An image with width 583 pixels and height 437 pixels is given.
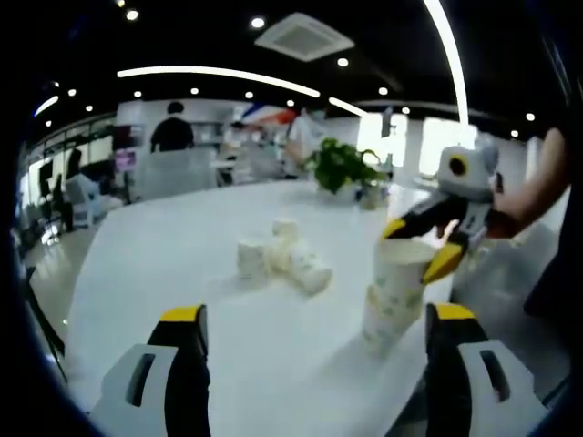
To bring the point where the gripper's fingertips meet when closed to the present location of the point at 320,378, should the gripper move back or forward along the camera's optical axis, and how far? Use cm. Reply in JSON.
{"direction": "forward", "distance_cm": 5.1}

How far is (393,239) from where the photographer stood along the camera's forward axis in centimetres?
20.6

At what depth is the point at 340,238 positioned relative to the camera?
54.6 centimetres

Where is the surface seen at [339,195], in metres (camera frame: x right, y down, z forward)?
(0.128, -0.134, 0.898)

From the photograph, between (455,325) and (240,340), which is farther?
(240,340)

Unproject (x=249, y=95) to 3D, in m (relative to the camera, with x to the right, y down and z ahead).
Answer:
(-1.763, -3.607, 4.367)

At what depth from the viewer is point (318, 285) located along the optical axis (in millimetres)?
320

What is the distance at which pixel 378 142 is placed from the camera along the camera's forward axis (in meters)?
5.239

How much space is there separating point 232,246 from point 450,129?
5715mm

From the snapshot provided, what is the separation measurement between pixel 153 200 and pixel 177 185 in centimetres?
16.9

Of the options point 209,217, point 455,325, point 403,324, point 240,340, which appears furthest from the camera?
point 209,217

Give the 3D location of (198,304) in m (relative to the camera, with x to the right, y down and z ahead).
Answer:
(-0.187, 0.132, 0.259)

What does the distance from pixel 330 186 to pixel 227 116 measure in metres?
5.022

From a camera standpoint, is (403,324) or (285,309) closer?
(403,324)

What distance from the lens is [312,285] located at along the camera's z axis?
31.3 centimetres

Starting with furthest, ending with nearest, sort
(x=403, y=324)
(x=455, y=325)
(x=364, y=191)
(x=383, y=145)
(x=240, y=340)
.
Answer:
1. (x=383, y=145)
2. (x=364, y=191)
3. (x=240, y=340)
4. (x=403, y=324)
5. (x=455, y=325)

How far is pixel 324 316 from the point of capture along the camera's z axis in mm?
275

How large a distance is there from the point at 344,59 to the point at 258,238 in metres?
3.271

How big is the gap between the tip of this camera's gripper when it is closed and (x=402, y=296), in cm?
9.4

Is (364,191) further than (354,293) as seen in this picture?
Yes

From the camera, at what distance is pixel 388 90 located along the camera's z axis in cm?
371.4

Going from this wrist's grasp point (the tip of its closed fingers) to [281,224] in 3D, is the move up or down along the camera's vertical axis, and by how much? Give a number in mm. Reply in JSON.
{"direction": "up", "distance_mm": 49}

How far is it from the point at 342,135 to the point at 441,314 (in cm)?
670.3

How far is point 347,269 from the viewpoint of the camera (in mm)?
404

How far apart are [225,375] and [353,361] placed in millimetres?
159

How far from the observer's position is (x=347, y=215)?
75.8cm

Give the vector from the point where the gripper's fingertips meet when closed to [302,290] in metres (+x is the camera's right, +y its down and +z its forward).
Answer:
(-0.014, 0.068, 0.205)
